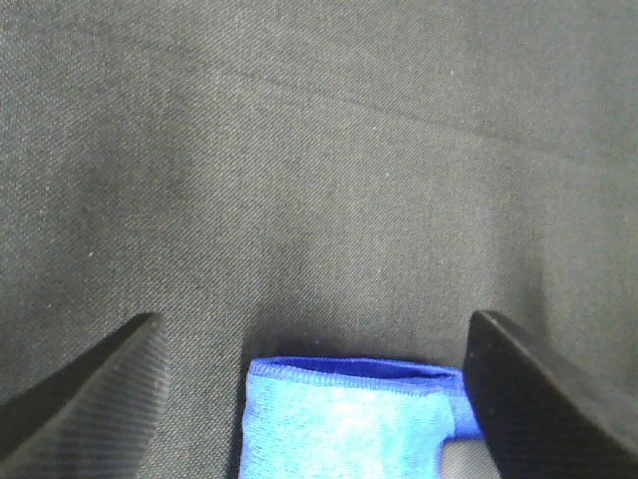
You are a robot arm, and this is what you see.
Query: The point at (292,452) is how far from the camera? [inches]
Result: About 8.5 inches.
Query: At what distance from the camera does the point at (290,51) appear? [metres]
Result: About 0.282 metres.
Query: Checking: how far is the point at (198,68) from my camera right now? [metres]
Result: About 0.254 metres.
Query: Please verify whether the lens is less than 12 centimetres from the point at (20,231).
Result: No.
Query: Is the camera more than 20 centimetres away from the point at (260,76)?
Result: Yes.
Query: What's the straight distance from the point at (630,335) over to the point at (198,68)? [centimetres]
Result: About 41.4 centimetres.
